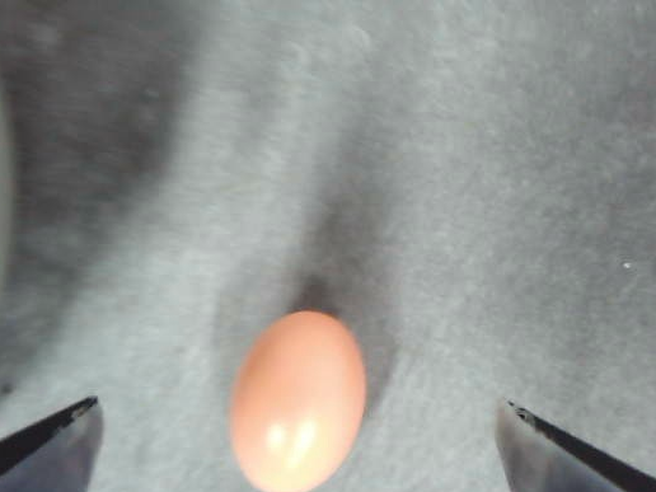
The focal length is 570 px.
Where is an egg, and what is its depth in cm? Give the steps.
Position in the image: (299, 388)
Edge pixels: (234, 388), (360, 420)
Apparent size = √((360 - 234)² + (420 - 388)²) = 130 px
Actual size ≈ 4.1 cm
Distance from the camera = focal length × actual size / apparent size = 570 × 4.1 / 130 = 18.0 cm
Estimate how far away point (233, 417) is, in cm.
18.3
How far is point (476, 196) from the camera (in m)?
0.209
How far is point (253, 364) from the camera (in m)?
0.180
